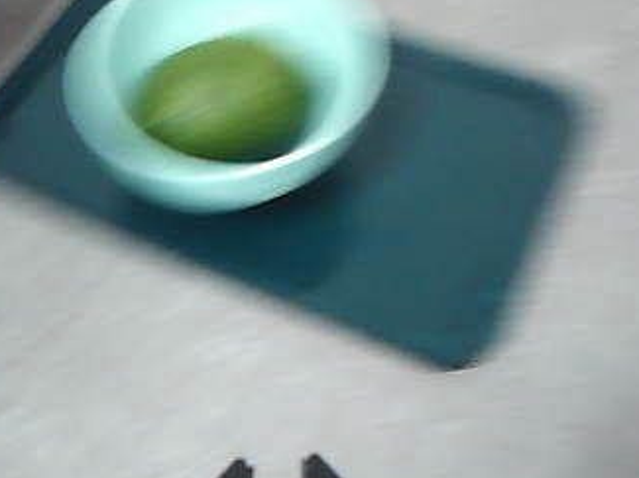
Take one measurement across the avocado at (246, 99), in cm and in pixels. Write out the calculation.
Real span: about 7.6 cm
Edges: (132, 99), (311, 99)
Span in pixels = 311 - 132 = 179 px
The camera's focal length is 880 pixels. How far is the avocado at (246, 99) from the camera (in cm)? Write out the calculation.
Distance from the camera = focal length * real span / span in pixels = 880 * 7.6 / 179 = 37.4 cm
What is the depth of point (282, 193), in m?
0.375
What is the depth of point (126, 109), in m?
0.381
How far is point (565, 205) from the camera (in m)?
0.405
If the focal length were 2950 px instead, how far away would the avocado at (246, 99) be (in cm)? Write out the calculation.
Distance from the camera = focal length * real span / span in pixels = 2950 * 7.6 / 179 = 125.3 cm
